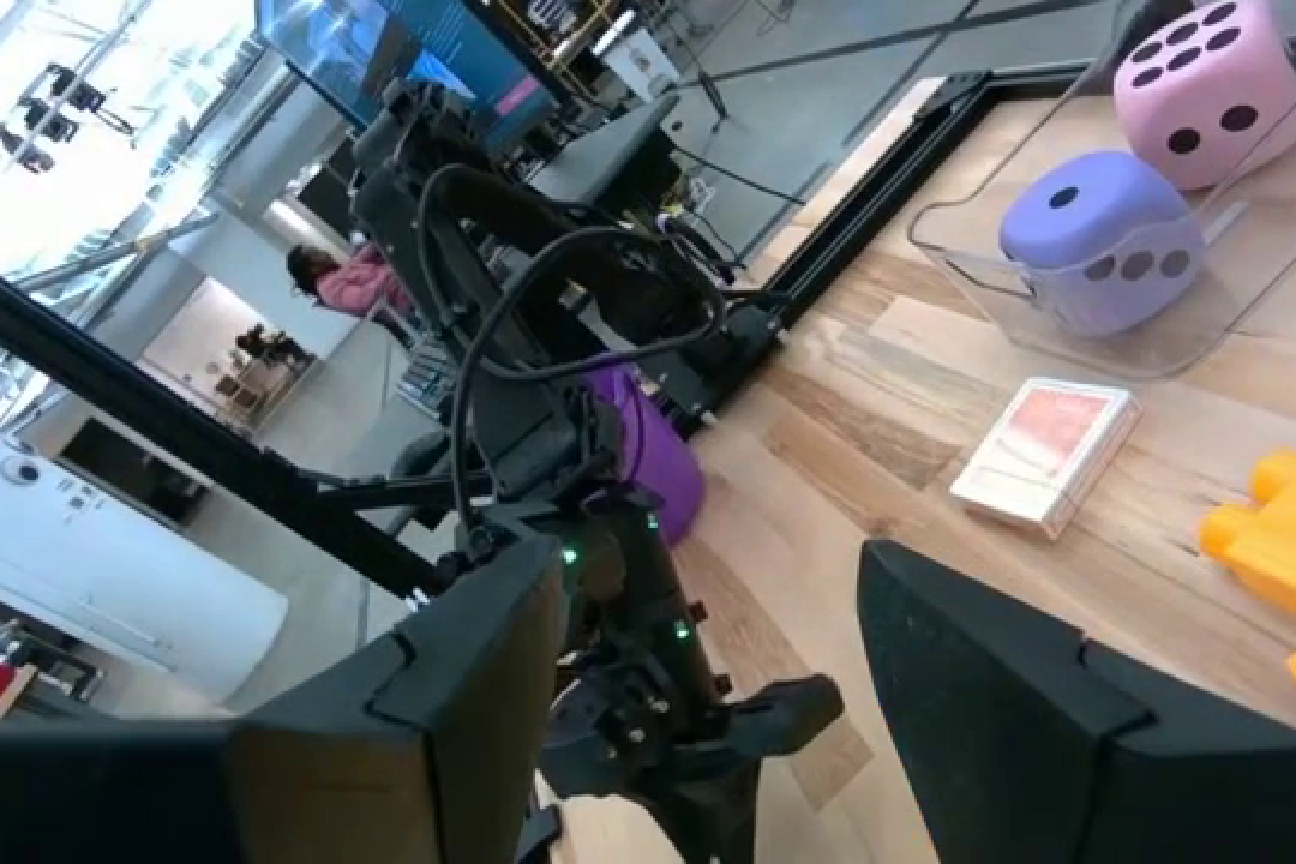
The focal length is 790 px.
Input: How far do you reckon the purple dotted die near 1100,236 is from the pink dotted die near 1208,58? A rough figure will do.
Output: That's roughly 128 mm.
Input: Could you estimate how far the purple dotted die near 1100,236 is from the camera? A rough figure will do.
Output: The purple dotted die near 1100,236 sits about 431 mm away.
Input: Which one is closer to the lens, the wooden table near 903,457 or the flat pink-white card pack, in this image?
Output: The flat pink-white card pack is nearer the lens.
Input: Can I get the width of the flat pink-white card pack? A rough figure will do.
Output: Best guess: 69 mm.
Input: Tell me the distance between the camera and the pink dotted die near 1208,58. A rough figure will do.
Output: Roughly 445 mm from the viewpoint.
